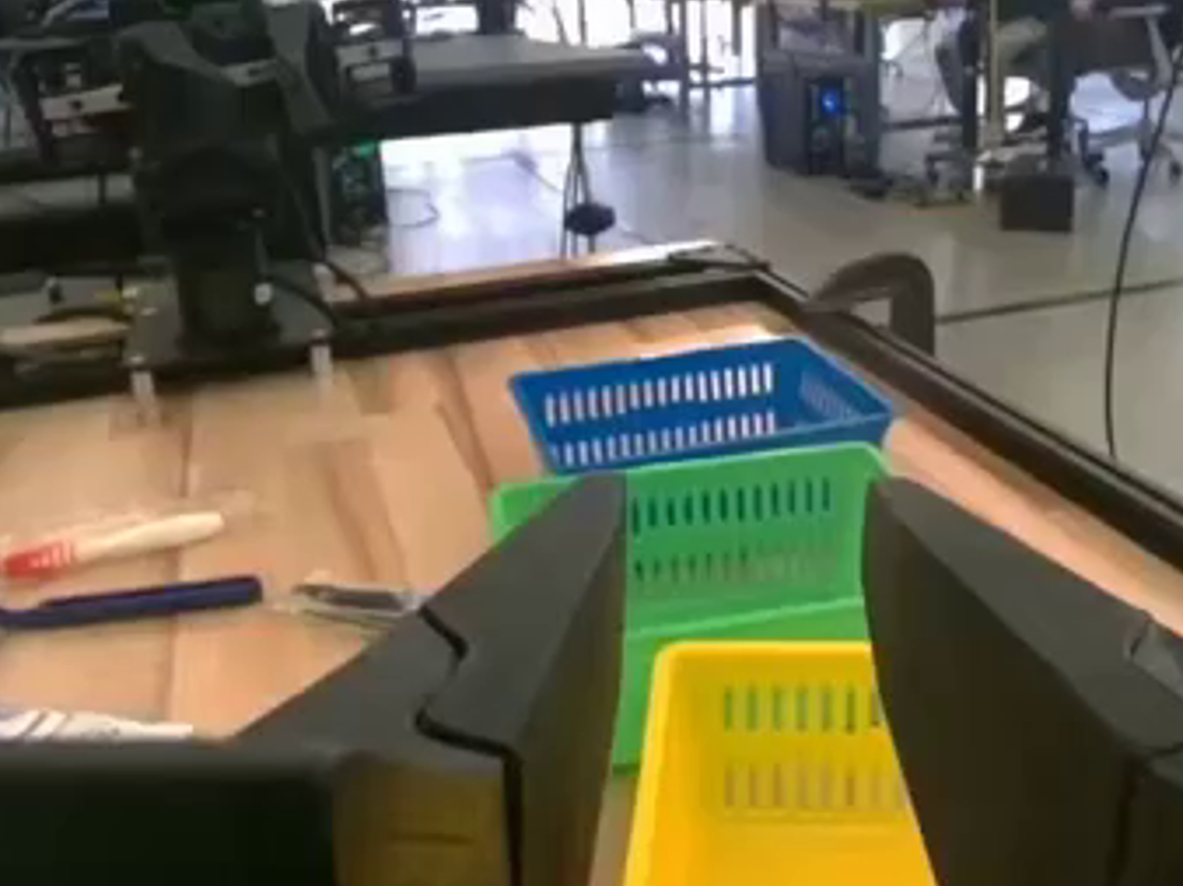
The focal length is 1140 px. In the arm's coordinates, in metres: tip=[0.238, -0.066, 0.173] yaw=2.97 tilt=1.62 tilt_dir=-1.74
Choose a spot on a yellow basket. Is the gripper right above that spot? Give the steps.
Yellow basket: at (775, 835)
Going straight down, the gripper lands: below the image
Gap right in the image ≈ 0.016 m
Gap up in the image ≈ 0.165 m
Image right, in the arm's axes = (cos(yaw), sin(yaw)) = (cos(2.97), sin(2.97)) = (-0.985, 0.171)
Image up, in the arm's axes = (-sin(yaw), cos(yaw)) = (-0.171, -0.985)
Move = gap right × image right + gap up × image up = 0.016 × (-0.985, 0.171) + 0.165 × (-0.171, -0.985) = (-0.044, -0.160) m
New position = tip + move = (0.238, -0.066) + (-0.044, -0.160) = (0.194, -0.226) m
Distance to move = √((-0.044)² + (-0.160)²) = 0.166 m
Lined up (within 0.02 m)? 0.166 ≥ 0.02, so no
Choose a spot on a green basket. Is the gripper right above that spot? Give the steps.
Green basket: at (743, 520)
Going straight down, the gripper lands: below the image
Gap right in the image ≈ 0.017 m
Gap up in the image ≈ 0.300 m
Image right, in the arm's axes = (cos(yaw), sin(yaw)) = (cos(2.97), sin(2.97)) = (-0.985, 0.171)
Image up, in the arm's axes = (-sin(yaw), cos(yaw)) = (-0.171, -0.985)
Move = gap right × image right + gap up × image up = 0.017 × (-0.985, 0.171) + 0.300 × (-0.171, -0.985) = (-0.068, -0.293) m
New position = tip + move = (0.238, -0.066) + (-0.068, -0.293) = (0.170, -0.359) m
Distance to move = √((-0.068)² + (-0.293)²) = 0.301 m
Lined up (within 0.02 m)? 0.301 ≥ 0.02, so no
